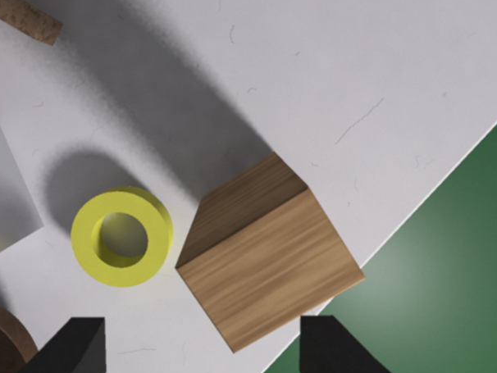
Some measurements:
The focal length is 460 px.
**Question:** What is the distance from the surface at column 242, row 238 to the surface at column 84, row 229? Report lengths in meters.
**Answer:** 0.138

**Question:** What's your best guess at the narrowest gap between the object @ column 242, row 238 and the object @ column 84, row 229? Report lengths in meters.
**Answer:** 0.022

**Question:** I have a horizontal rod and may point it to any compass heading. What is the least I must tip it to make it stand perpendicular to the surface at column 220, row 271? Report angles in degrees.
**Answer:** 90

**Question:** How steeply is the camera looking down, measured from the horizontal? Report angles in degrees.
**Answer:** 81

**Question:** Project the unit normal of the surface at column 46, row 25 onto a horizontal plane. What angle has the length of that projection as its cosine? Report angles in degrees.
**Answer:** 0

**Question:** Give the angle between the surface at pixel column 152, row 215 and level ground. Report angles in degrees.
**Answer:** 0

